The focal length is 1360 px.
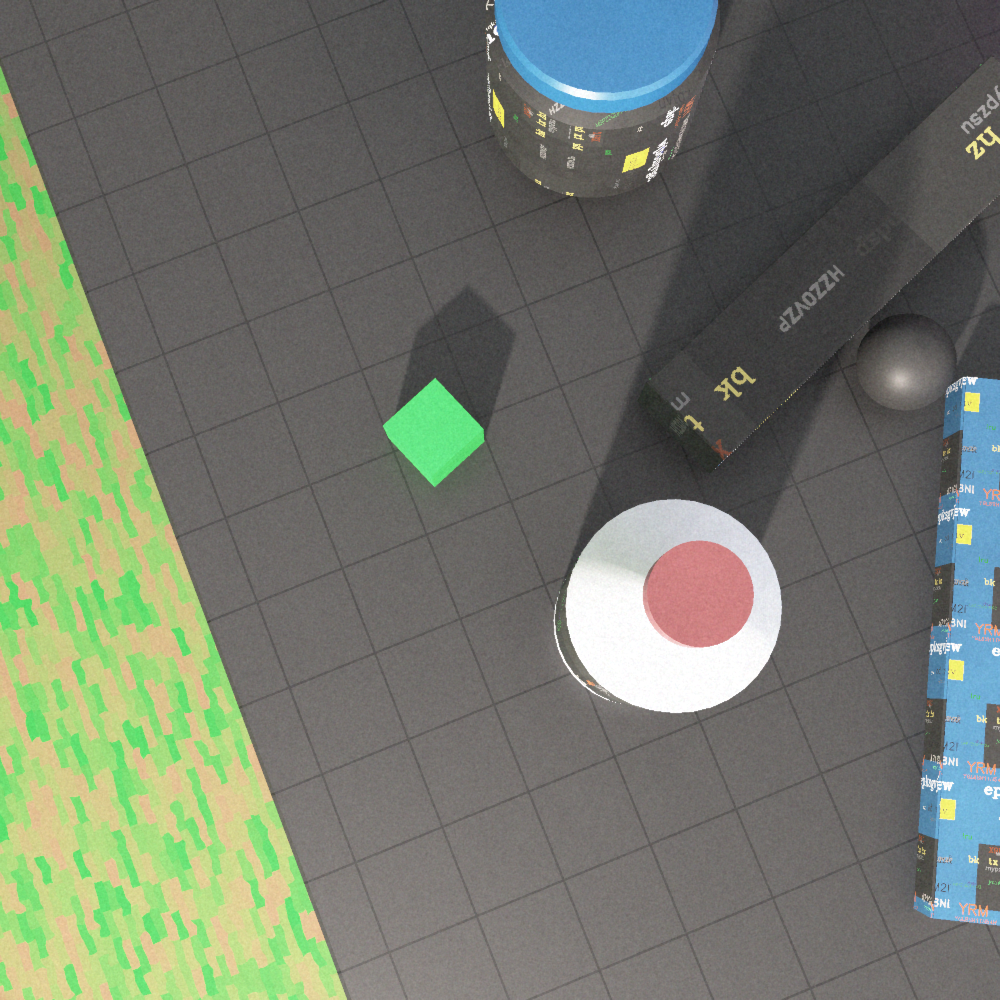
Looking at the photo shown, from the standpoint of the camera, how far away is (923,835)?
21.64 inches

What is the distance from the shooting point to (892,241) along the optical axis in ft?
1.803

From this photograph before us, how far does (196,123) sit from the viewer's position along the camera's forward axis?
59.7 cm

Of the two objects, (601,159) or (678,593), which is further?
(601,159)

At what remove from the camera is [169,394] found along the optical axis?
1.907ft

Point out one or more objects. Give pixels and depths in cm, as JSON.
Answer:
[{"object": "block", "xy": [434, 432], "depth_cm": 55.0}, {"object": "bottle", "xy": [669, 608], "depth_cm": 38.2}]

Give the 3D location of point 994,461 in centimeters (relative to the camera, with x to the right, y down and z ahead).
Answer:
(20.1, -1.6, 55.4)

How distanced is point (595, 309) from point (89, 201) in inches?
8.84

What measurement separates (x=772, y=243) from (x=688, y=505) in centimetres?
19.6

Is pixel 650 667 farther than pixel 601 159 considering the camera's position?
No

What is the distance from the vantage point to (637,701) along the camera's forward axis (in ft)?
1.421

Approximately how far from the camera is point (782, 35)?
0.602m

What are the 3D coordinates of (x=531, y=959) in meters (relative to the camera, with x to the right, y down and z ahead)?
(0.013, 0.185, 0.550)

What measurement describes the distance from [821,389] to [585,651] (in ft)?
0.677

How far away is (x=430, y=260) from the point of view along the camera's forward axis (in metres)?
0.589

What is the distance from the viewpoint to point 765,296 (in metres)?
0.547

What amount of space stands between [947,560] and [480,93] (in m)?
0.282

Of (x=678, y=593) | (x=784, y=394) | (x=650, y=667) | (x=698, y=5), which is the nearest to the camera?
(x=678, y=593)
